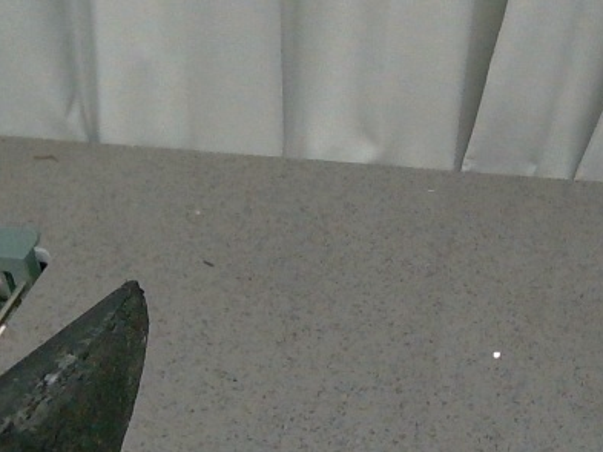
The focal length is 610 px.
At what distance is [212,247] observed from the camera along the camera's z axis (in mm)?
544

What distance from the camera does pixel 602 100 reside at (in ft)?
1.980

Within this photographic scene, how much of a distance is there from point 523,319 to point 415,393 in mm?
121

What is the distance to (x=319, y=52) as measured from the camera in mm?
602

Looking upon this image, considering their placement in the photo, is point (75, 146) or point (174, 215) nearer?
point (174, 215)

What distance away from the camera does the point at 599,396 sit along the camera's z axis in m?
0.422

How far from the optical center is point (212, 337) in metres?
0.461

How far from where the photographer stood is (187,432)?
396 millimetres

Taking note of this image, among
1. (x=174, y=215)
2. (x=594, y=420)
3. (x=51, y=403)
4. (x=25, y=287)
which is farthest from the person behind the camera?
(x=174, y=215)

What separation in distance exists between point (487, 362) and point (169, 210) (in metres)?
0.315

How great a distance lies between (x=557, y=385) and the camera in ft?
1.407

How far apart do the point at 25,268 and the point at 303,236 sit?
0.751 feet

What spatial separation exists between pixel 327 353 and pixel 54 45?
43.0 cm

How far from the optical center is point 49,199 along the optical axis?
1.957 ft

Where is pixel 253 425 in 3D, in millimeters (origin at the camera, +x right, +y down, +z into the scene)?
(-30, 127, 402)

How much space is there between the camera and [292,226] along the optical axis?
0.570m

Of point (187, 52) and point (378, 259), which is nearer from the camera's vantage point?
point (378, 259)

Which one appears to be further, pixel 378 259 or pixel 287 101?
pixel 287 101

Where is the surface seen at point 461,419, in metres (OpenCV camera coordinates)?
(0.106, 0.128, 0.406)

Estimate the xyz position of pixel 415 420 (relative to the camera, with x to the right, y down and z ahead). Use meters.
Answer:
(0.075, 0.128, 0.406)

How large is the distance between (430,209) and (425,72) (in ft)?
0.447

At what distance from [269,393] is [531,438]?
175 mm

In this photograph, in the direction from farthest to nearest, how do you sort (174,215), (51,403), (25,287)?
(174,215)
(25,287)
(51,403)
